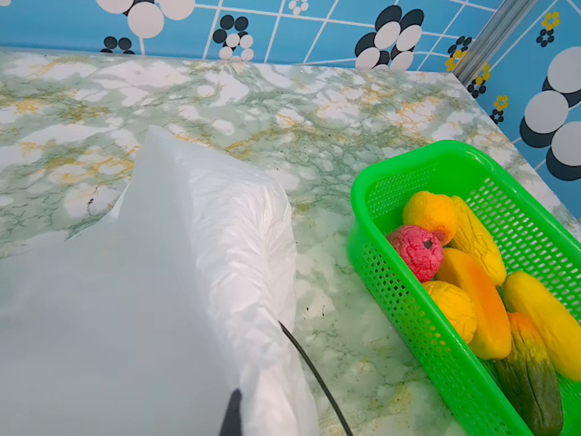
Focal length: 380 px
> Compare the spot at pixel (483, 418) with the spot at pixel (563, 120): which one is closer to the camera?
the spot at pixel (483, 418)
> How far from the camera would you say the spot at pixel (276, 31) is?
0.651 m
> From the camera's point of view, is the spot at pixel (580, 256) more than 0.73 m away? Return a boolean.
false
> Tell me the distance between the camera and the spot at pixel (461, 428).
0.425 m
